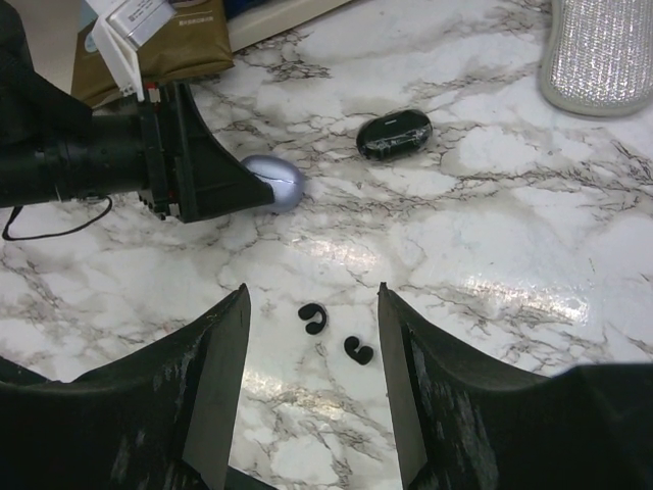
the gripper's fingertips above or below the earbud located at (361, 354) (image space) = Above.
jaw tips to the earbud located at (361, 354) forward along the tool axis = 6 centimetres.
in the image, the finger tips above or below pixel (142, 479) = Above.
